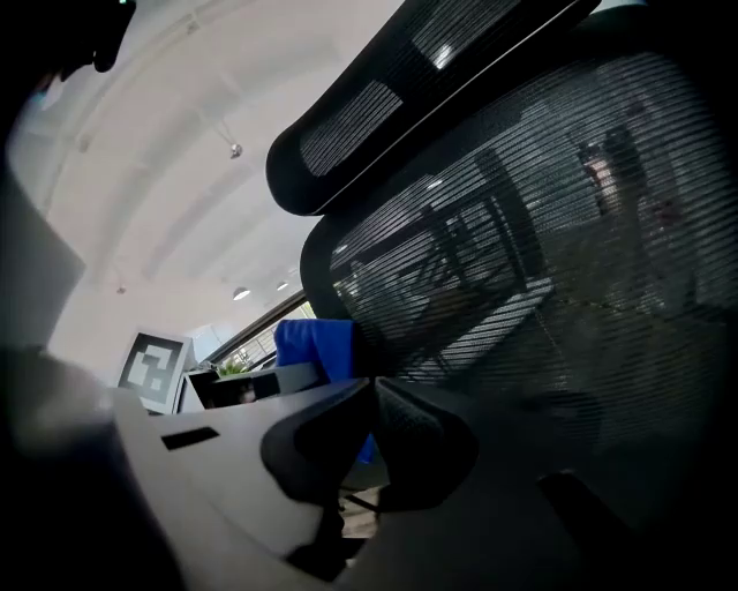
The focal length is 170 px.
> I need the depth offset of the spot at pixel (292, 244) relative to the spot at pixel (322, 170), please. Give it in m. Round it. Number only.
5.16
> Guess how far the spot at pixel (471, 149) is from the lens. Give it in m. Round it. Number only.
0.09
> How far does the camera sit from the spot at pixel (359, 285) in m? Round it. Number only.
0.18
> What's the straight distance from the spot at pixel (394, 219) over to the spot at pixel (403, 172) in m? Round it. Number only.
0.04
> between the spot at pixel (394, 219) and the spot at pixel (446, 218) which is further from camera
spot at pixel (394, 219)
